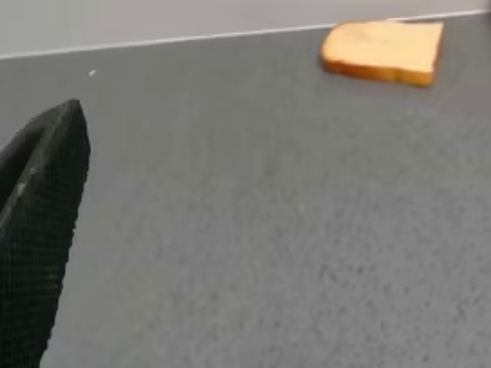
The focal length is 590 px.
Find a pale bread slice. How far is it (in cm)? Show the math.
Pixel: (374, 49)
Edges: (321, 53), (437, 53)
Size in pixels = 437 - 321 = 116 px
Real size ≈ 13.0 cm
Distance = focal length * real size / size in pixels = 590 * 13.0 / 116 = 66.1 cm
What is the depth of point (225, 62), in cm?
73.1
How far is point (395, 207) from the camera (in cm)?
51.2
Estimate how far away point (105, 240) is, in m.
0.523
